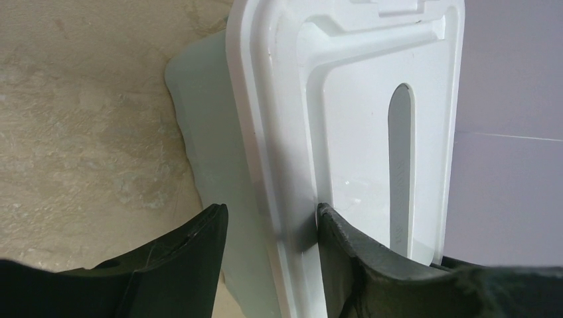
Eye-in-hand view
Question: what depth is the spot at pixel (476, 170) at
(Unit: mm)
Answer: about 735mm

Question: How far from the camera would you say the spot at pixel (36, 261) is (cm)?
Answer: about 19.0cm

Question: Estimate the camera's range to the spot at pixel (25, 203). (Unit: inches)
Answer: about 7.1in

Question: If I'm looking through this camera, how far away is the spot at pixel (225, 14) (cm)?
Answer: about 25.1cm

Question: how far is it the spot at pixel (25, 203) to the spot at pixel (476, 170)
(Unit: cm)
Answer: about 86.4cm

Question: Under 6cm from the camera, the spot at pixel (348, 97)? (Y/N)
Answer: N

